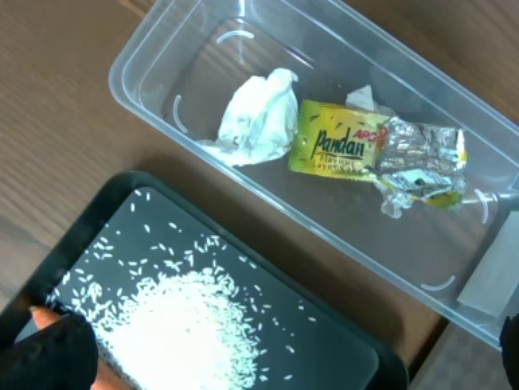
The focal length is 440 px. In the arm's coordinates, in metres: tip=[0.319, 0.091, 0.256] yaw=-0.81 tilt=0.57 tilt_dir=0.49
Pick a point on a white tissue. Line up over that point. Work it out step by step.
White tissue: pixel (258, 121)
Going straight down, the gripper lands at: (239, 252)
Gap right in the image ≈ 0.011 m
Gap up in the image ≈ 0.099 m
Image right, in the arm's axes = (cos(yaw), sin(yaw)) = (cos(-0.81), sin(-0.81)) = (0.689, -0.724)
Image up, in the arm's axes = (-sin(yaw), cos(yaw)) = (0.724, 0.689)
Move = gap right × image right + gap up × image up = 0.011 × (0.689, -0.724) + 0.099 × (0.724, 0.689) = (0.079, 0.060) m
Goal = tip + move = (0.319, 0.091) + (0.079, 0.060) = (0.398, 0.151) m
Distance to move = √(0.079² + 0.060²) = 0.099 m
Lined up before moving (within 0.02 m)? 0.099 ≥ 0.02, so no
